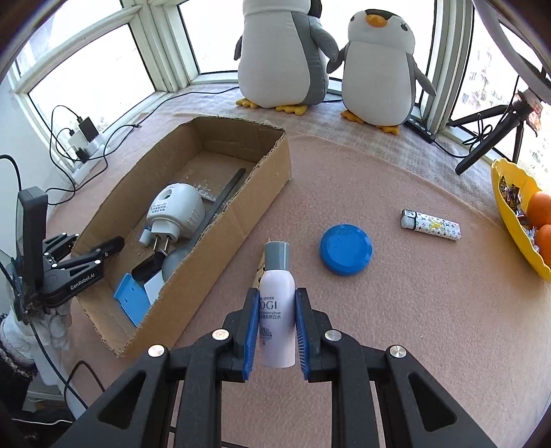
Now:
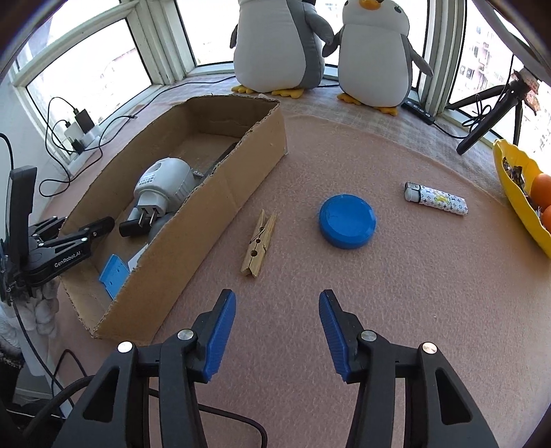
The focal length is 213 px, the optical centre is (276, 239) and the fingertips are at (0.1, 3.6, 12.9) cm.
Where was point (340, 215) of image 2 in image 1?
[340, 245]
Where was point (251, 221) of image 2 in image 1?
[258, 248]
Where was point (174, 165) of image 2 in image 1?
[184, 192]
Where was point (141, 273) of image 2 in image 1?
[162, 303]
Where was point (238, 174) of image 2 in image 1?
[246, 206]
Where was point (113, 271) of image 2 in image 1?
[127, 289]
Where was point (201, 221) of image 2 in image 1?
[214, 253]
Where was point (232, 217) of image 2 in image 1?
[240, 244]
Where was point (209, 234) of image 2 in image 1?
[220, 262]
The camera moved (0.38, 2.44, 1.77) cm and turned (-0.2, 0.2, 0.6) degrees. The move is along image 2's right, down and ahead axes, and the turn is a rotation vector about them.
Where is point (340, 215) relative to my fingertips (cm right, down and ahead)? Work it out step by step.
In image 1: (340, 245)
Lens distortion: small
With the camera's turn undone = (340, 245) rotated by (0.2, -0.2, -0.6) degrees = (339, 244)
Shift in y = 244 - 215 = 29 px
Pixels from centre = 244 - 239 = 5 px
Depth = (focal length × move down - pixels from centre × move ahead) / shift = (213 × 2.44 - 5 × 1.77) / 29 = (519.72 - 8.85) / 29 = 510.87 / 29 = 17.6 cm
Right of the camera ≈ 5.5 cm
Down from the camera ≈ -2.0 cm
Offset = (right, down, depth) - fingertips = (5.5, -2.0, 17.6) - (0.1, 3.6, 12.9) = (5.4, -5.6, 4.7) cm
Between the fingers? no
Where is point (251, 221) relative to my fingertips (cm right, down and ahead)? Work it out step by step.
In image 1: (258, 248)
Lens distortion: small
With the camera's turn undone = (258, 248) rotated by (0.2, -0.2, -0.6) degrees = (257, 247)
Shift in y = 247 - 221 = 26 px
Pixels from centre = 247 - 239 = 8 px
Depth = (focal length × move down - pixels from centre × move ahead) / shift = (213 × 2.44 - 8 × 1.77) / 26 = (519.72 - 14.16) / 26 = 505.56 / 26 = 19.4 cm
Right of the camera = (x - centre x) × depth / focal length = (251 - 276) × 19.4 / 213 = -2.3 cm
Down from the camera = (y - centre y) × depth / focal length = (221 - 239) × 19.4 / 213 = -1.6 cm
Offset = (right, down, depth) - fingertips = (-2.3, -1.6, 19.4) - (0.1, 3.6, 12.9) = (-2.4, -5.2, 6.5) cm
Between the fingers? no
